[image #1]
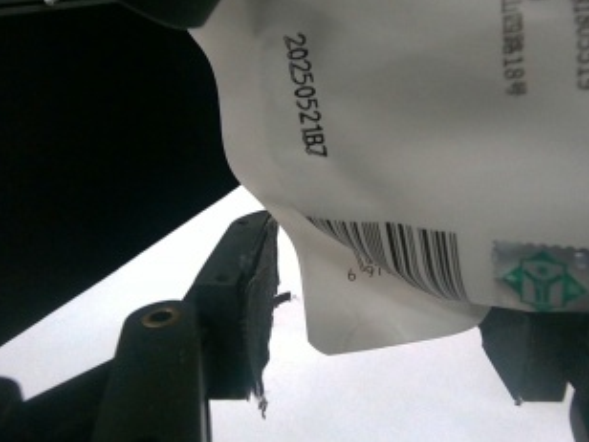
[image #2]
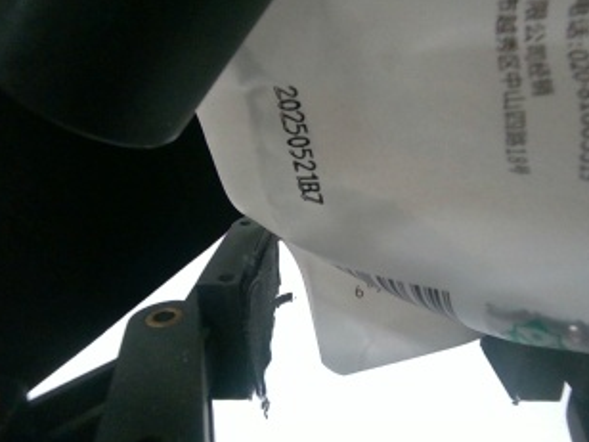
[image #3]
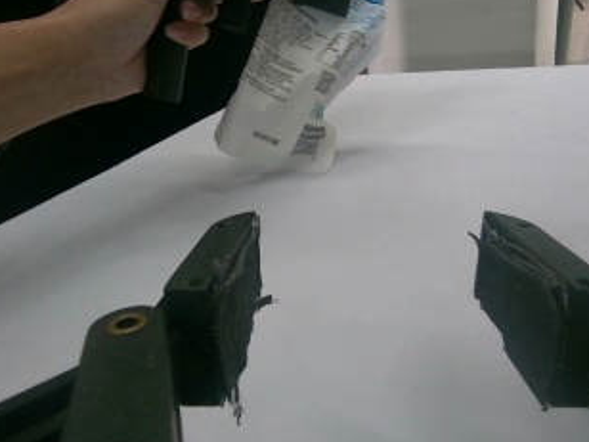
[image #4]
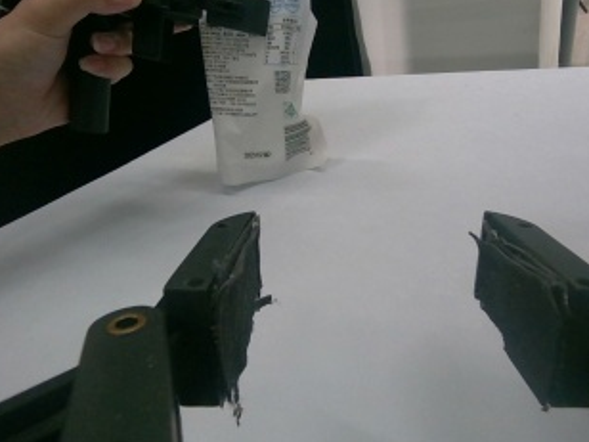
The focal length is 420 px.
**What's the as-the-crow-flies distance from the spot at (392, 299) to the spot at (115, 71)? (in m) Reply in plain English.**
Roughly 0.239 metres.

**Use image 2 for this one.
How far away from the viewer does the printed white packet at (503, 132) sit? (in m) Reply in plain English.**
I'd say 0.052 metres.

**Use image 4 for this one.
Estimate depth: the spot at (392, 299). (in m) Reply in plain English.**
Looks like 0.194 metres.

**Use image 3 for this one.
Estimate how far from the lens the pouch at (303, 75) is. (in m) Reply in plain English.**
The depth is 0.290 metres.

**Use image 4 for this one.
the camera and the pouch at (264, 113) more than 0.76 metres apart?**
no

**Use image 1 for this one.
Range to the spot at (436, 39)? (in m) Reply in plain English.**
I'd say 0.060 metres.

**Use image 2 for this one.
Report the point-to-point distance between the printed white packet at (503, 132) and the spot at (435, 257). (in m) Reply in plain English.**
Around 0.022 metres.

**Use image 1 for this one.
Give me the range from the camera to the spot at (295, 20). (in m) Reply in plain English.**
Close to 0.071 metres.

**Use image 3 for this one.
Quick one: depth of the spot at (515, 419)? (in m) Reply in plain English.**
It's about 0.133 metres away.

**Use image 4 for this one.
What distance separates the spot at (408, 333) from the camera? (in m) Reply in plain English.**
That's 0.176 metres.

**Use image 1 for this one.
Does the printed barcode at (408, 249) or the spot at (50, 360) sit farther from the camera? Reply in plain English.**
My answer is the spot at (50, 360).

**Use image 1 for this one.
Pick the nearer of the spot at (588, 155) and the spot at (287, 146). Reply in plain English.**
The spot at (588, 155), I think.

